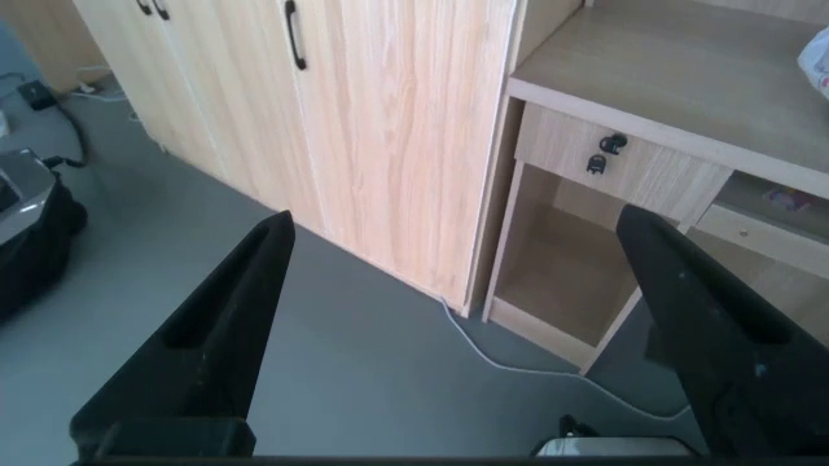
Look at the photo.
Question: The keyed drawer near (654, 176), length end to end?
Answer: roughly 0.275 metres

